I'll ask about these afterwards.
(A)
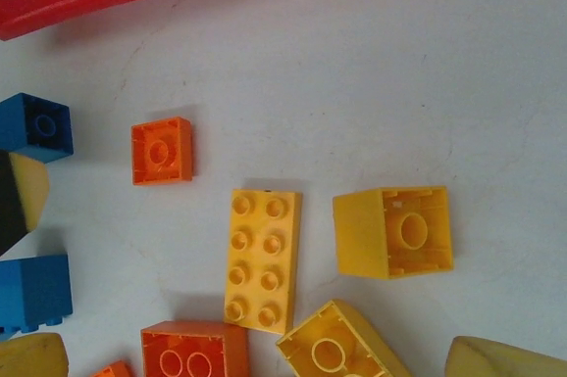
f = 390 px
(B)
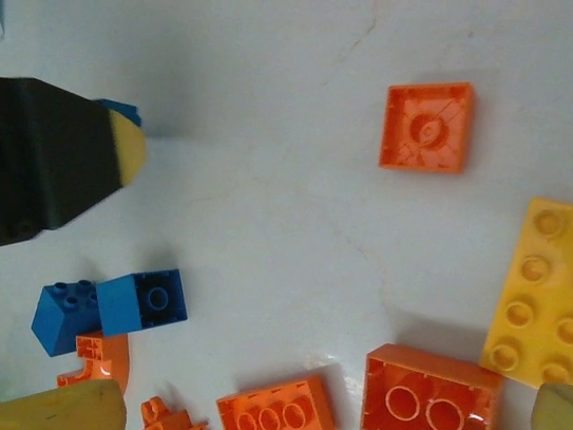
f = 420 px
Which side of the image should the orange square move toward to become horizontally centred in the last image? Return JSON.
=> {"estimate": "left"}
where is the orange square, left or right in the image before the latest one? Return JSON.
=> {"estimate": "left"}
